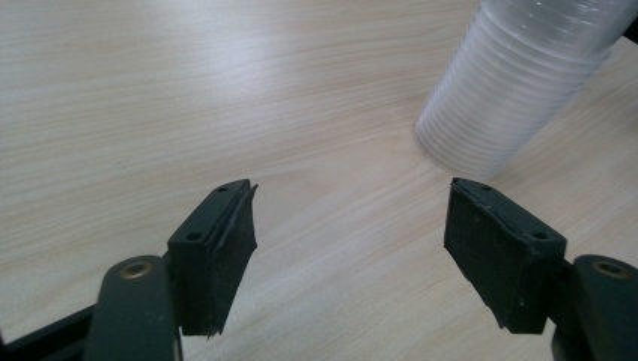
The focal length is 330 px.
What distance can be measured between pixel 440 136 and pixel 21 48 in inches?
11.12

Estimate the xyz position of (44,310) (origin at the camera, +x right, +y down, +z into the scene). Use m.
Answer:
(-0.111, 0.053, 0.131)

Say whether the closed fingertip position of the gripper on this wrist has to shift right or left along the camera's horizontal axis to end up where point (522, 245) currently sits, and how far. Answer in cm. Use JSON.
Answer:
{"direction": "right", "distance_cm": 3.3}

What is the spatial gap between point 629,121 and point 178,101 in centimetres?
40.0

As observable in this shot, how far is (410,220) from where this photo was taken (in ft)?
0.626

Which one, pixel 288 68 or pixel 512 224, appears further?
pixel 288 68

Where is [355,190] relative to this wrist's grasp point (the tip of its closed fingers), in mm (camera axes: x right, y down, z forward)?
(12, 0, 84)

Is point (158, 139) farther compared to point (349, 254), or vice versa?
point (158, 139)

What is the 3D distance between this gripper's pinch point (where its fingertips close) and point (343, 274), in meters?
0.066

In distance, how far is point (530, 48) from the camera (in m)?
0.152

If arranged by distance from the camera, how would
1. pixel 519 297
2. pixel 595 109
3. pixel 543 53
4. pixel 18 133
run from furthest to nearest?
pixel 595 109
pixel 18 133
pixel 543 53
pixel 519 297

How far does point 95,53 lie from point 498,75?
0.850ft

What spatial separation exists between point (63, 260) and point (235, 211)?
11.1 centimetres

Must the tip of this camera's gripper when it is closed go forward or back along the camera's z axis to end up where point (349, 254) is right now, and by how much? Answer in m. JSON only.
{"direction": "forward", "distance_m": 0.058}

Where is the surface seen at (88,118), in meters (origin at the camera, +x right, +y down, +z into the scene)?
(-0.136, -0.037, 0.192)

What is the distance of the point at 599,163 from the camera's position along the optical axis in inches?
10.21

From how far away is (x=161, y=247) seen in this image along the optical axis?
0.506 feet

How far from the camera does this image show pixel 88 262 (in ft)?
0.474

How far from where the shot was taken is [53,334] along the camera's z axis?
0.058 meters

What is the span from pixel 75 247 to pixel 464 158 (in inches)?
8.59

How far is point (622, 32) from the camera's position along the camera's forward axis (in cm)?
15.0

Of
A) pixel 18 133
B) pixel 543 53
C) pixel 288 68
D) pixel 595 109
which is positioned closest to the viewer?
pixel 543 53

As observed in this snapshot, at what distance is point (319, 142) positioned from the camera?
8.46 inches

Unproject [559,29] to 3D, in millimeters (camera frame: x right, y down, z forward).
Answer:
(107, -67, 143)

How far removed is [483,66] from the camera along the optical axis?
0.171m

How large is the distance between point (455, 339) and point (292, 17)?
0.289m

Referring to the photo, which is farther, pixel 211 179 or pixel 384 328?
pixel 211 179
